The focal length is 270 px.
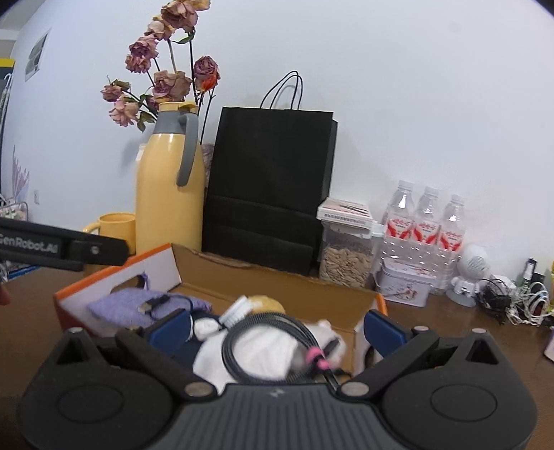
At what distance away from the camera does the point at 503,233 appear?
1.576ft

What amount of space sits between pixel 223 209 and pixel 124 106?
1.116ft

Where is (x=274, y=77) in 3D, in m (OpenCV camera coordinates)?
(-0.007, -0.375, 0.600)

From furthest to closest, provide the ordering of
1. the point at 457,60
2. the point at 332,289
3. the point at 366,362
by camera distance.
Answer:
1. the point at 457,60
2. the point at 332,289
3. the point at 366,362

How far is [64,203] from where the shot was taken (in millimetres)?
990

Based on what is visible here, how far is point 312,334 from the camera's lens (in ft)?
0.780

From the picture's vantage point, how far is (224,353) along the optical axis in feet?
0.649

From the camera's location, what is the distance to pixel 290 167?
519 millimetres

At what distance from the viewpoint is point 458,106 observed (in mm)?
471

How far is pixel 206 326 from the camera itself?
0.263 m

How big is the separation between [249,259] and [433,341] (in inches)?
20.27

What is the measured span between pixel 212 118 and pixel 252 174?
0.255 metres

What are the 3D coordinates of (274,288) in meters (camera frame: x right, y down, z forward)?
(-0.004, 0.090, 0.372)

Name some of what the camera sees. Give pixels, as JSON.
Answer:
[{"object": "braided dark cable", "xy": [267, 333]}]

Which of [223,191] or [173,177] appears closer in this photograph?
[173,177]

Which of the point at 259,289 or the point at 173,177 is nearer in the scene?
the point at 259,289

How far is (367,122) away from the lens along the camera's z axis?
555 mm

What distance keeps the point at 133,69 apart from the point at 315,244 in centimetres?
61.2
